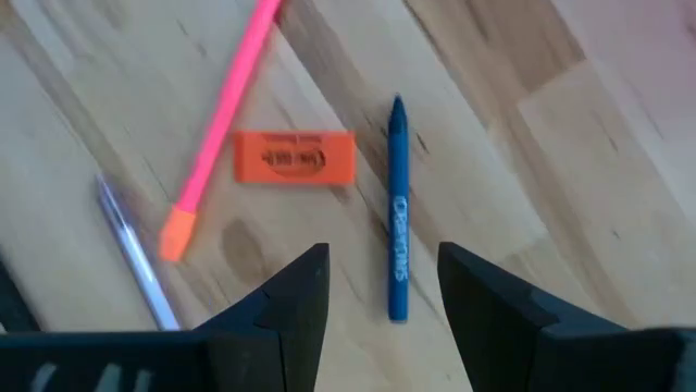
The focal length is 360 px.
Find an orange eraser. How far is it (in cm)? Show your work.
Position in the image: (308, 158)
Opposite edges: (235, 157), (354, 158)
Size in pixels = √((354 - 235)² + (158 - 157)²) = 119 px
Physical size ≈ 5.0 cm
Depth = focal length · physical size / size in pixels = 360 · 5.0 / 119 = 15.1 cm
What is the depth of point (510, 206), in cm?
14.0
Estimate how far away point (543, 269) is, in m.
0.141
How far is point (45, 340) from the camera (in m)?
0.036
